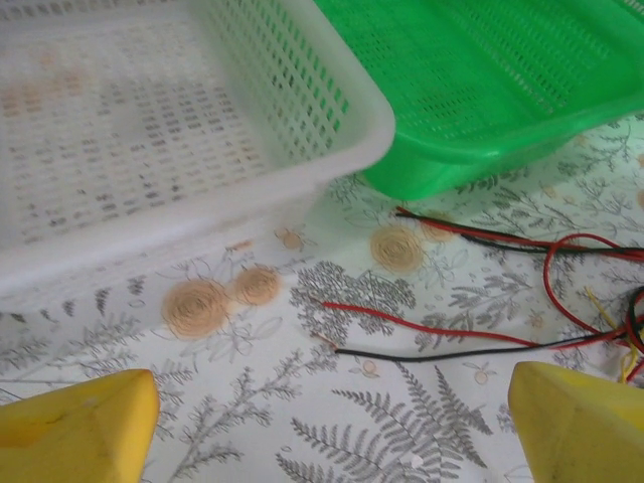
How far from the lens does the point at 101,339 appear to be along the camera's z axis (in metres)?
0.233

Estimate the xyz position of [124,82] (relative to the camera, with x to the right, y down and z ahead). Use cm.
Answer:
(-17.4, -13.8, 33.6)

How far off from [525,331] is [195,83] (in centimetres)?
33.5

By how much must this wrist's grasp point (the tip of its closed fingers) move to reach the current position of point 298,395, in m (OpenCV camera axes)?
(-0.018, 0.057, 0.137)

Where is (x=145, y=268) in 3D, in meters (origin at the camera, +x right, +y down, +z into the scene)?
(-0.109, 0.016, 0.237)

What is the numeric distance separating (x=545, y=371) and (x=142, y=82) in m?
0.369

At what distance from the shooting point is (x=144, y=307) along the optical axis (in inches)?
9.67

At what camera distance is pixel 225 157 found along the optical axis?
309 mm

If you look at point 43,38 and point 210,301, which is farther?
point 43,38

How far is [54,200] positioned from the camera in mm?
270

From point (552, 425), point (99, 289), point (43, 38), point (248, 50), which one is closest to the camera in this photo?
point (552, 425)

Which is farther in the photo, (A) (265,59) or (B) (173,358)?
(A) (265,59)

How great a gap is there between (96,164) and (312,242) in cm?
17.1

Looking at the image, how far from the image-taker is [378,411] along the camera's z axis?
0.233 metres

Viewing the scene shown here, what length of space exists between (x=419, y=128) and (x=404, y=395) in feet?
0.766

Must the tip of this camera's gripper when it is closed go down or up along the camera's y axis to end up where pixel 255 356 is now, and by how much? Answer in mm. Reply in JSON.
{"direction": "down", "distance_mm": 36}

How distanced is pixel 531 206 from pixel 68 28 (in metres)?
0.445

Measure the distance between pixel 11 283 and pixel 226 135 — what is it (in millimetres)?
209

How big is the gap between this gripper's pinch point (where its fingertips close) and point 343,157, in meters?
0.121

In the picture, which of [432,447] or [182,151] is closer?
[432,447]

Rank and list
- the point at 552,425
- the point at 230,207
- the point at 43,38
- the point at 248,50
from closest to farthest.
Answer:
the point at 552,425, the point at 230,207, the point at 248,50, the point at 43,38

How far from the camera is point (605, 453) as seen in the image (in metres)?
0.063

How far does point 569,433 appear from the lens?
0.073 metres

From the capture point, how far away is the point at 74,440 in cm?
6.7

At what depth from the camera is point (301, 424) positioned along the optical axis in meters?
0.224

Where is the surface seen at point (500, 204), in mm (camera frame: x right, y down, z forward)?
(147, -31, 327)

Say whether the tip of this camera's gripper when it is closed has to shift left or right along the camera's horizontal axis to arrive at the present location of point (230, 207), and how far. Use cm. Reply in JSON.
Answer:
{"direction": "left", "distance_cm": 4.2}
